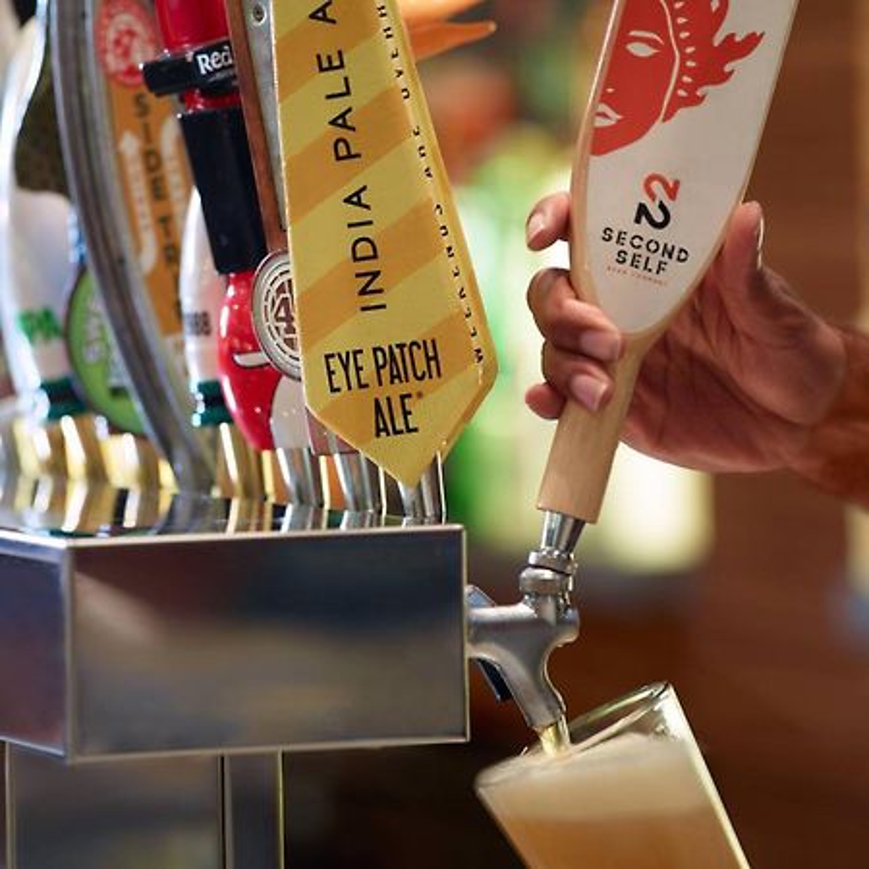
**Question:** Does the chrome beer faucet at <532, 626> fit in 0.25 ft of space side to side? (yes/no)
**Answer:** Yes

